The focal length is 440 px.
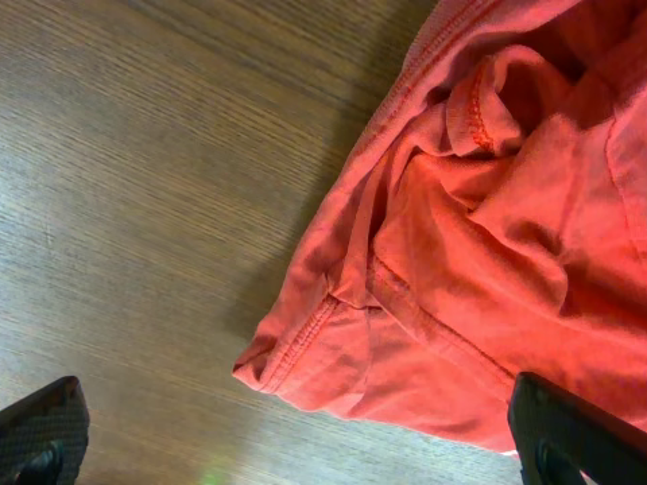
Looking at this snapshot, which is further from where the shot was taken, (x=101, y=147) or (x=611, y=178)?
(x=101, y=147)

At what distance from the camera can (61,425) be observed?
0.083 meters

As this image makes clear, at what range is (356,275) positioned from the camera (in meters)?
0.194

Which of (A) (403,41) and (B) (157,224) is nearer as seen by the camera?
(A) (403,41)

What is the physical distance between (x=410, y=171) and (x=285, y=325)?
0.304ft

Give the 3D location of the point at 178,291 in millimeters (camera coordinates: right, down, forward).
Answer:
(-76, 26, 226)

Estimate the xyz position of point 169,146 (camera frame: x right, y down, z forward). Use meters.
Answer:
(-0.069, -0.043, 0.191)

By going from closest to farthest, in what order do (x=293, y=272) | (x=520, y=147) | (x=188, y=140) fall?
(x=520, y=147)
(x=188, y=140)
(x=293, y=272)

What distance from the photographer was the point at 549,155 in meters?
0.161

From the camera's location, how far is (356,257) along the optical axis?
19.3cm

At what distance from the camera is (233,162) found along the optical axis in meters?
0.196

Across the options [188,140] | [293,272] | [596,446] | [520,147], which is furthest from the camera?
[293,272]

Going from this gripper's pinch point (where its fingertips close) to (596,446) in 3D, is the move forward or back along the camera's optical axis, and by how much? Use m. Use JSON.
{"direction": "back", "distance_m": 0.024}

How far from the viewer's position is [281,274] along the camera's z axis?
0.223 meters

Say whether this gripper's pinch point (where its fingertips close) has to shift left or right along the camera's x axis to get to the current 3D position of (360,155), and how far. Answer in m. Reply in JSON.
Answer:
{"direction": "right", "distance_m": 0.021}

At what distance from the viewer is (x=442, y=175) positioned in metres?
0.178

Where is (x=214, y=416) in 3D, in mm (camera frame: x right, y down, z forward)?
(-68, 109, 268)

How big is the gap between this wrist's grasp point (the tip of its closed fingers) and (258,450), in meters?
0.218

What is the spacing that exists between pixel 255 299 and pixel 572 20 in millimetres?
182

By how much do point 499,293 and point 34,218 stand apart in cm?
21.9

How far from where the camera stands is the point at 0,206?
202 millimetres

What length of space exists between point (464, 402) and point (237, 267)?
0.445ft

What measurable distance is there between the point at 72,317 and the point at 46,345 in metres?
0.028

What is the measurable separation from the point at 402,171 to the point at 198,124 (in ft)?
0.294

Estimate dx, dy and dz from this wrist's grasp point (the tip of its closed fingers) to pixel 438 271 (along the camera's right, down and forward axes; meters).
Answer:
(0.055, -0.022, 0.095)

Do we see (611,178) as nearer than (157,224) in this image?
Yes

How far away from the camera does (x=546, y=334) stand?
0.666ft
